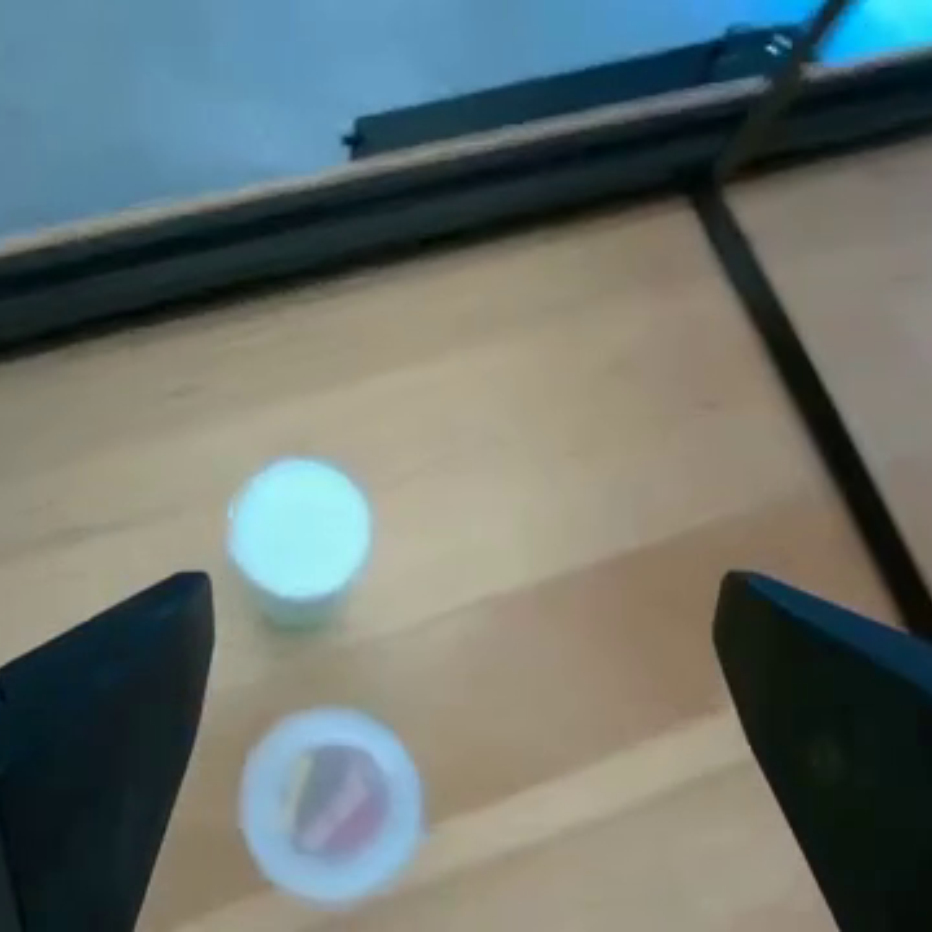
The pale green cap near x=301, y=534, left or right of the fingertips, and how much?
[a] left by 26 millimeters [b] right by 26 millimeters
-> [a] left by 26 millimeters
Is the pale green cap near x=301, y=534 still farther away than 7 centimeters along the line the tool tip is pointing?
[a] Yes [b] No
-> [b] No
